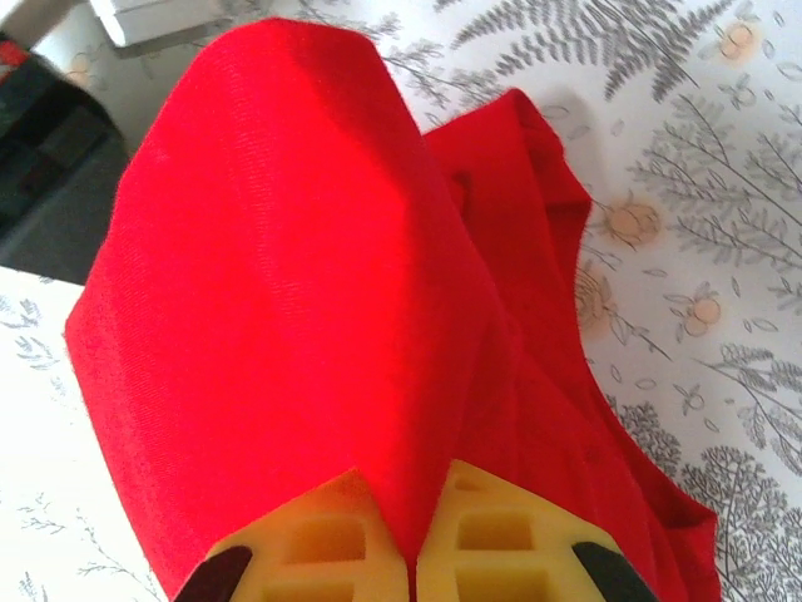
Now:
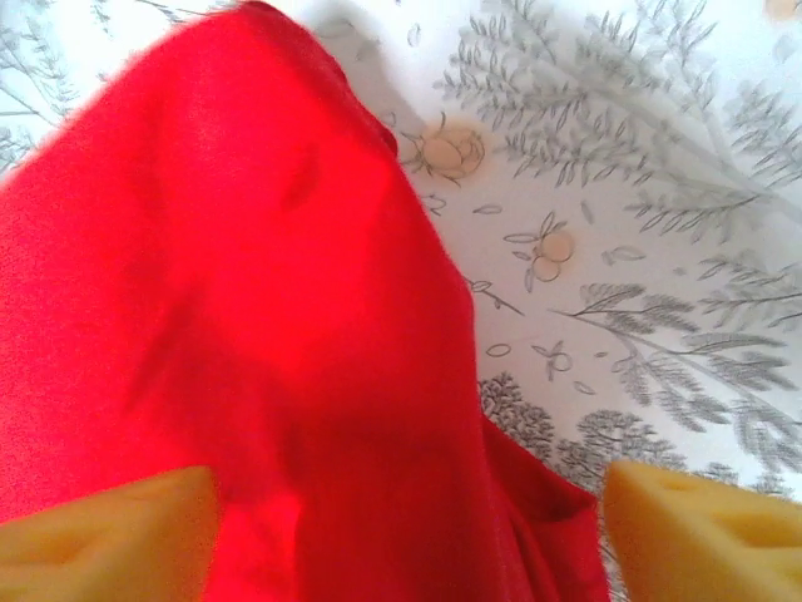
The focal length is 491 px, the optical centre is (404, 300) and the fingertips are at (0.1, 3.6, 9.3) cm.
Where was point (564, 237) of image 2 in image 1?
[714, 304]
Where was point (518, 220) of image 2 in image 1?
[678, 284]
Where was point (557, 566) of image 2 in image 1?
[680, 562]
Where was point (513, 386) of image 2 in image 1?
[653, 415]
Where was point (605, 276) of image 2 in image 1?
[743, 340]
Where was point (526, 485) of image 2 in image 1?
[656, 496]
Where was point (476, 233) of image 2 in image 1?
[642, 289]
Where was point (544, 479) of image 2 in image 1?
[671, 493]
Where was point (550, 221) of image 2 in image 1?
[705, 289]
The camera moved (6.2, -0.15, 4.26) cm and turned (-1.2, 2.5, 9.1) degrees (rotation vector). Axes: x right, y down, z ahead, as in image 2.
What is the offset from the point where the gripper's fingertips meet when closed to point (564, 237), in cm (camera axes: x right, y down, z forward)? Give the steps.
In image 1: (714, 304)
Lens distortion: small
With the camera's turn undone = (714, 304) rotated by (1.2, -2.5, -9.1) degrees = (681, 248)
Disparity in x = 681 - 564 = 117 px
Pixels from centre = 681 - 404 = 277 px
Depth = (focal length × move right - pixels from centre × move ahead) / disparity = (491 × 6.2 - 277 × 4.26) / 117 = (3044.2 - 1180.02) / 117 = 1864.18 / 117 = 15.9 cm
Right of the camera = (x - centre x) × depth / focal length = (564 - 404) × 15.9 / 491 = 5.2 cm
Down from the camera = (y - centre y) × depth / focal length = (237 - 300) × 15.9 / 491 = -2.0 cm
Offset = (right, down, depth) - fingertips = (5.2, -2.0, 15.9) - (0.1, 3.6, 9.3) = (5.1, -5.6, 6.6) cm
Between the fingers? no
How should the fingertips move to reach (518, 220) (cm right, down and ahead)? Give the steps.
In image 1: (678, 284)
Lens distortion: small
With the camera's turn undone = (678, 284) rotated by (1.2, -2.5, -9.1) degrees = (644, 234)
Disparity in x = 644 - 518 = 126 px
Pixels from centre = 644 - 404 = 240 px
Depth = (focal length × move right - pixels from centre × move ahead) / disparity = (491 × 6.2 - 240 × 4.26) / 126 = (3044.2 - 1022.4) / 126 = 2021.8 / 126 = 16.0 cm
Right of the camera = (x - centre x) × depth / focal length = (518 - 404) × 16.0 / 491 = 3.7 cm
Down from the camera = (y - centre y) × depth / focal length = (220 - 300) × 16.0 / 491 = -2.6 cm
Offset = (right, down, depth) - fingertips = (3.7, -2.6, 16.0) - (0.1, 3.6, 9.3) = (3.6, -6.2, 6.7) cm
Between the fingers? no
